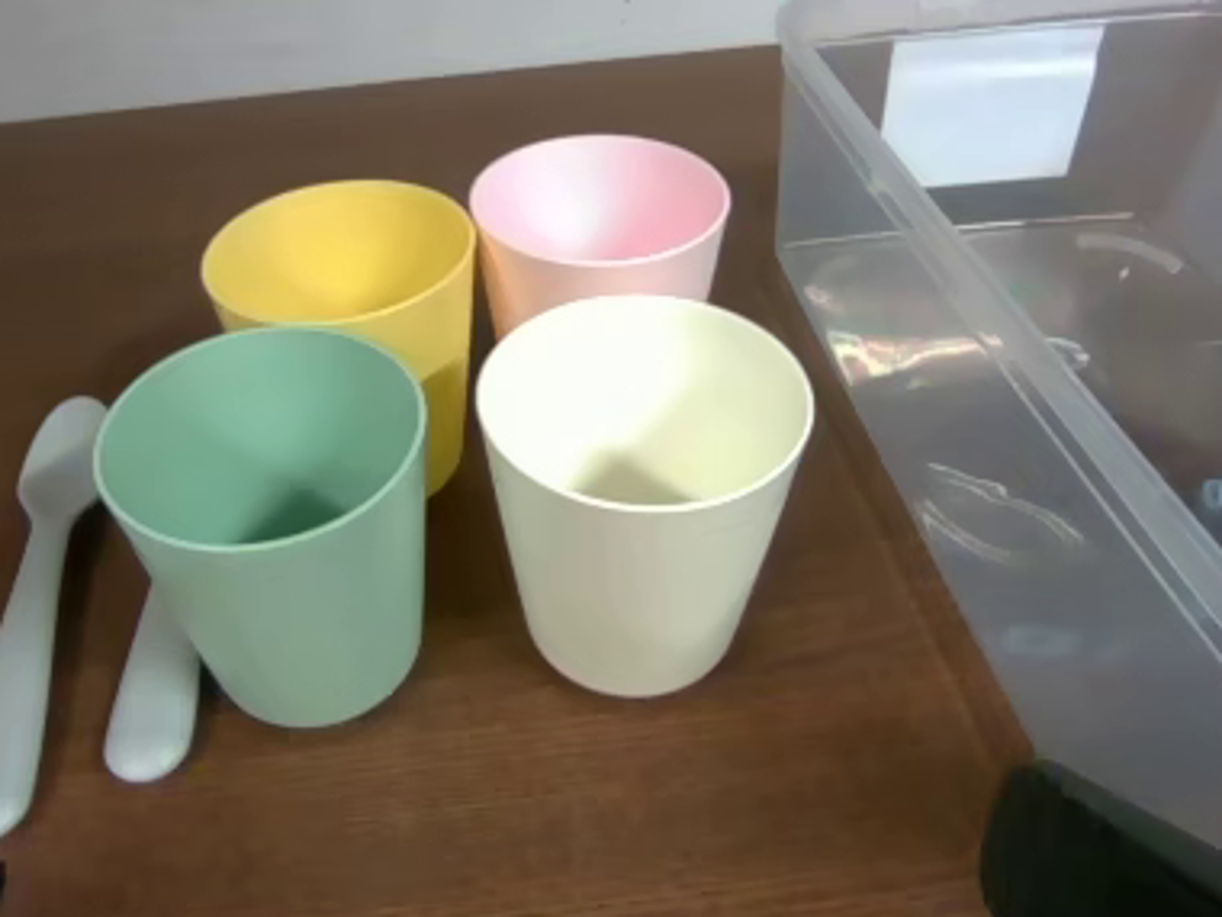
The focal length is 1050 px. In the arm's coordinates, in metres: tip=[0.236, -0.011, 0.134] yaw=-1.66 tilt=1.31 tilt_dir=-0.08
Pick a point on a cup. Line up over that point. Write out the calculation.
Cup: pixel (262, 435)
Going straight down, the gripper lands: below the picture
Offset right in the picture ≈ -0.067 m
Offset up in the picture ≈ 0.164 m
Picture right, in the arm's axes = (cos(yaw), sin(yaw)) = (cos(-1.66), sin(-1.66)) = (-0.089, -0.996)
Picture up, in the arm's axes = (-sin(yaw), cos(yaw)) = (0.996, -0.089)
Move = offset right × picture right + offset up × picture up = -0.067 × (-0.089, -0.996) + 0.164 × (0.996, -0.089) = (0.169, 0.052) m
Goal = tip + move = (0.236, -0.011) + (0.169, 0.052) = (0.405, 0.041) m
Distance to move = √(0.169² + 0.052²) = 0.177 m
Already lined up (within 0.02 m)? 0.177 ≥ 0.02, so no
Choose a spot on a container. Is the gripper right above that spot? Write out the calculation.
Container: pixel (1149, 239)
Going straight down, the gripper lands: below the picture
Offset right in the picture ≈ 0.259 m
Offset up in the picture ≈ 0.326 m
Picture right, in the arm's axes = (cos(yaw), sin(yaw)) = (cos(-1.66), sin(-1.66)) = (-0.089, -0.996)
Picture up, in the arm's axes = (-sin(yaw), cos(yaw)) = (0.996, -0.089)
Move = offset right × picture right + offset up × picture up = 0.259 × (-0.089, -0.996) + 0.326 × (0.996, -0.089) = (0.302, -0.287) m
Goal = tip + move = (0.236, -0.011) + (0.302, -0.287) = (0.538, -0.298) m
Distance to move = √(0.302² + (-0.287)²) = 0.417 m
Lined up (within 0.02 m)? 0.417 ≥ 0.02, so no
